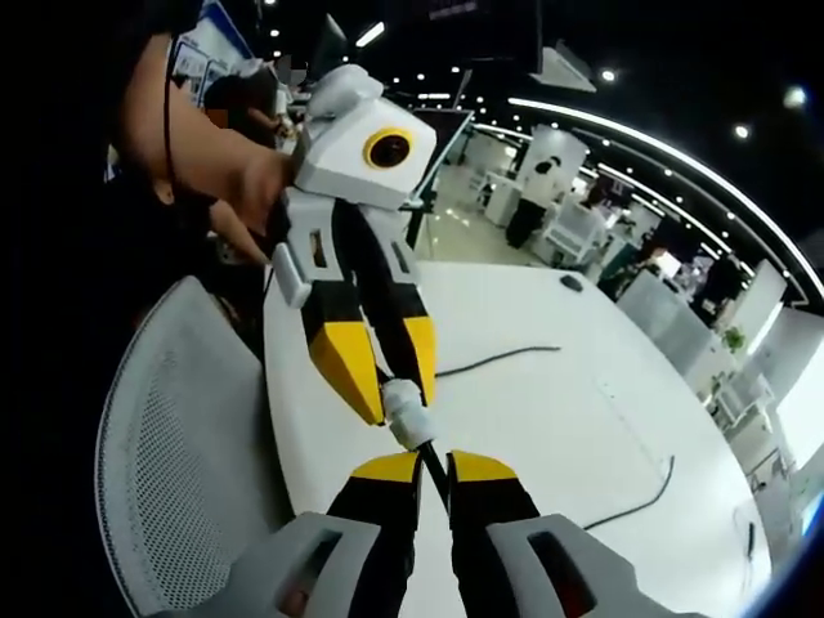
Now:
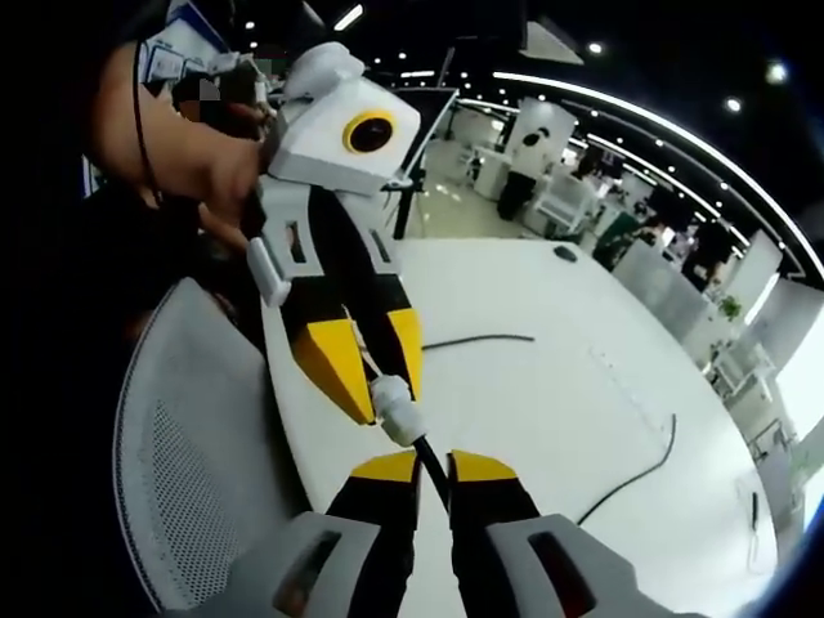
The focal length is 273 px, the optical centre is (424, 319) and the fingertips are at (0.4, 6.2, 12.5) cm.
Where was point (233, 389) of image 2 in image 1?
[228, 392]
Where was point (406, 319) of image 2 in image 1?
[421, 327]
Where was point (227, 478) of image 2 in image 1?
[213, 482]
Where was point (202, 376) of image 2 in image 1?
[198, 376]
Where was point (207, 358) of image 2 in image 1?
[205, 358]
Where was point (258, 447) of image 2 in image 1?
[247, 453]
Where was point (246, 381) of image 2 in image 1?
[241, 386]
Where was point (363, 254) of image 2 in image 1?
[383, 263]
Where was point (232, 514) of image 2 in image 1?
[215, 520]
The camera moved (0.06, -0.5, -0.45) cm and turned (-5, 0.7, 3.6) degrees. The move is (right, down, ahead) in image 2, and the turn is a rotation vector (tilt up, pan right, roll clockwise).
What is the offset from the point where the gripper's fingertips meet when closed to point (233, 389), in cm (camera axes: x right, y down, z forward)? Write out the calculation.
Same point in image 1: (228, 392)
Lens distortion: too large to triangulate
Estimated depth ≈ 24.3 cm
Right of the camera ≈ -21.2 cm
Down from the camera ≈ 7.8 cm
Offset = (right, down, depth) - fingertips = (-21.2, 7.8, 24.3) - (0.4, 6.2, 12.5) = (-21.6, 1.6, 11.8) cm
Is that point where the fingertips would close? no
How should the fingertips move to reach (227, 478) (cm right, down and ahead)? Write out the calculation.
Same point in image 1: (213, 482)
Lens distortion: too large to triangulate
Estimated depth ≈ 16.7 cm
Right of the camera ≈ -17.9 cm
Down from the camera ≈ 14.4 cm
Offset = (right, down, depth) - fingertips = (-17.9, 14.4, 16.7) - (0.4, 6.2, 12.5) = (-18.3, 8.2, 4.2) cm
Is that point where the fingertips would close? no
